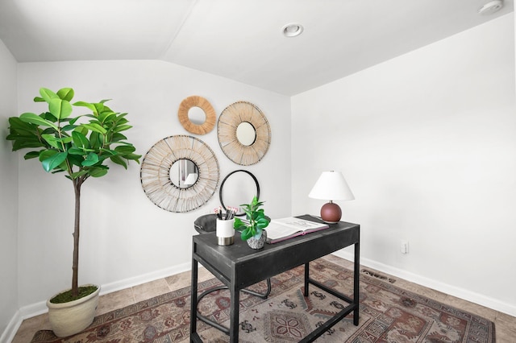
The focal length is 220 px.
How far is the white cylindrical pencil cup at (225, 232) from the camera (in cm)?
126.0
